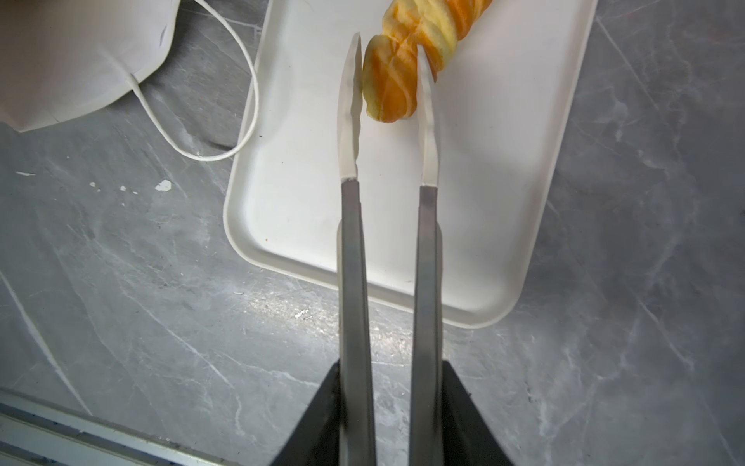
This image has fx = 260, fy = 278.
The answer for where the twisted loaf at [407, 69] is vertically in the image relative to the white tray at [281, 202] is up.
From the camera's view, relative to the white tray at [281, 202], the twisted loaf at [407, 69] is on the right.
